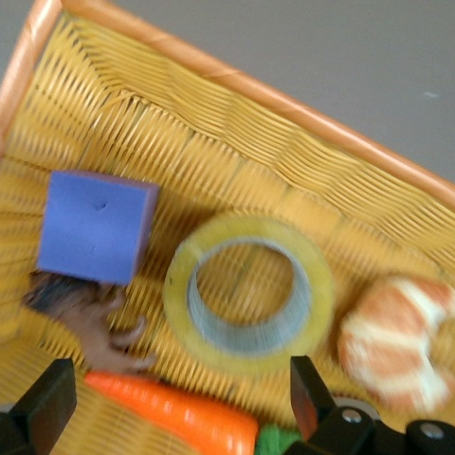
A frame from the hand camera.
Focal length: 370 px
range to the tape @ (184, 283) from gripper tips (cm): 8.0
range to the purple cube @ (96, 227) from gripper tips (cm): 10.3
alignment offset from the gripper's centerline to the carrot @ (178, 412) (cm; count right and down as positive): (-1.1, 9.3)
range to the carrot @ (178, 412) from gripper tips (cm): 14.1
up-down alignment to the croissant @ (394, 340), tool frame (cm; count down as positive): 2.5
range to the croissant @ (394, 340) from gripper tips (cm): 15.9
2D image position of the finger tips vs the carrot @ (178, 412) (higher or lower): higher
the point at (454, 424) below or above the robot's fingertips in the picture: below
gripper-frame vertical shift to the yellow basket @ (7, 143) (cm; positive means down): -10.4
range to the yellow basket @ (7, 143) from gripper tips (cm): 16.6
